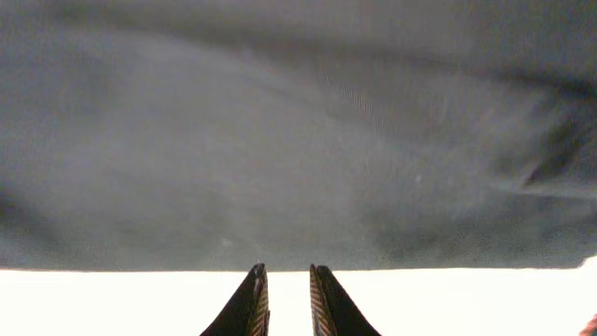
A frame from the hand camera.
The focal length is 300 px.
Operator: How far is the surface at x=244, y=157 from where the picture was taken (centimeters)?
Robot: 14.8
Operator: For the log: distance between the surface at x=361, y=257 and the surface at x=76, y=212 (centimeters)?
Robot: 15.4
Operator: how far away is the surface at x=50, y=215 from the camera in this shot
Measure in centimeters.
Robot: 15.8
